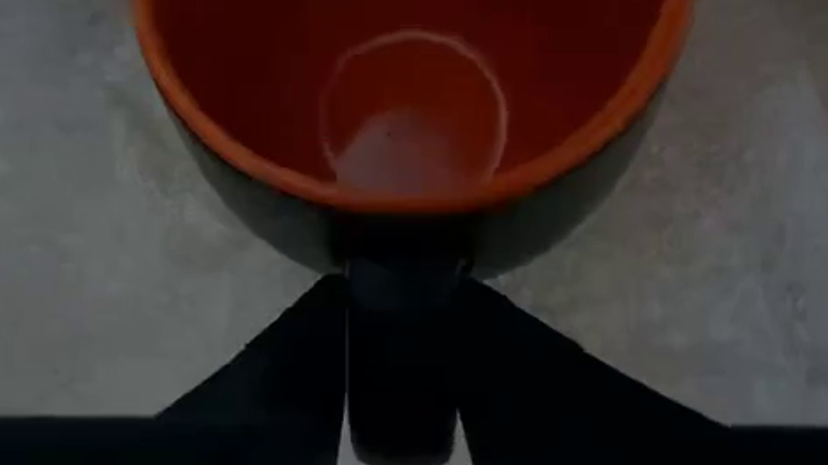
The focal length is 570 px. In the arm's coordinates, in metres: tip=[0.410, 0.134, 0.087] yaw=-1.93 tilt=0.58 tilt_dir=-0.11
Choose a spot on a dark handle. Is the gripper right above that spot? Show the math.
Dark handle: pixel (402, 351)
Spot straight below the gripper: (394, 301)
Gap right in the picture ~ 0.003 m
Gap up in the picture ~ -0.008 m
Picture right, in the arm's axes = (cos(yaw), sin(yaw)) = (cos(-1.93), sin(-1.93)) = (-0.352, -0.936)
Picture up, in the arm's axes = (-sin(yaw), cos(yaw)) = (0.936, -0.352)
Move = gap right * picture right + gap up * picture up = 0.003 * (-0.352, -0.936) + (-0.008) * (0.936, -0.352) = (-0.009, 0.000) m
Target = tip + move = (0.410, 0.134) + (-0.009, 0.000) = (0.401, 0.134) m
Length of the move = sqrt((-0.009)**2 + 0.000**2) = 0.009 m
Lined up (within 0.02 m)? 0.009 < 0.02, so yes
